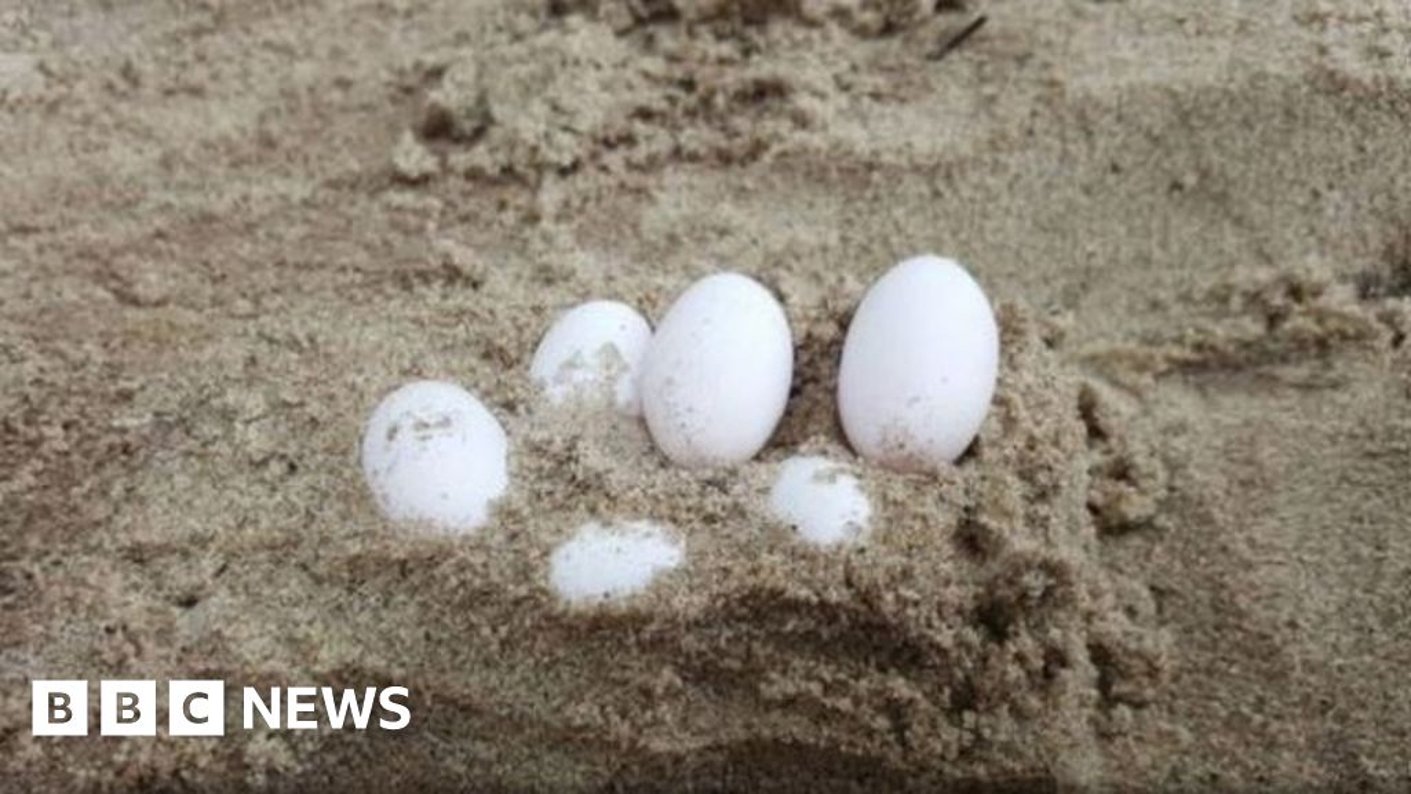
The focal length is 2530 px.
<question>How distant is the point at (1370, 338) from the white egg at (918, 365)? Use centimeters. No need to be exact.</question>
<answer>8</answer>
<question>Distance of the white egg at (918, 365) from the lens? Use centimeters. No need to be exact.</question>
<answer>37</answer>
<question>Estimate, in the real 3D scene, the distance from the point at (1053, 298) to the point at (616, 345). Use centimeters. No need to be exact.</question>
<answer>8</answer>
